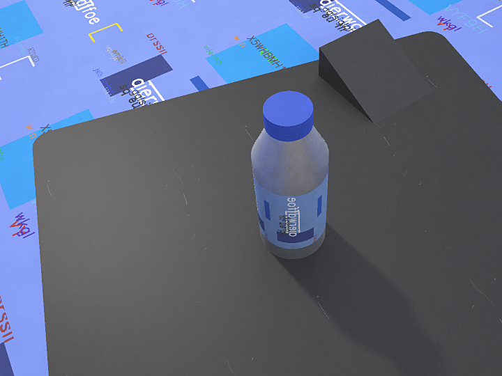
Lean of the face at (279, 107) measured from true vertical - 90 degrees
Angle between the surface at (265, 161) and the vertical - 25 degrees
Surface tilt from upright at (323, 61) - 0 degrees
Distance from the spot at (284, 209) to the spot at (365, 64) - 21.5 cm
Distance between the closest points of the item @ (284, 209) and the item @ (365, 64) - 11.0 cm
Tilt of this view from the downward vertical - 38 degrees
